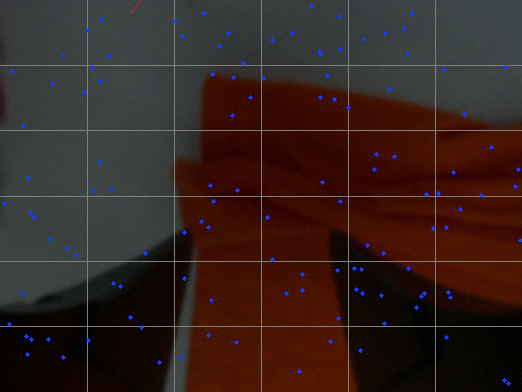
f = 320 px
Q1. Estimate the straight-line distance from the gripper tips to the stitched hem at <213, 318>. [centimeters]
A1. about 9.3 cm

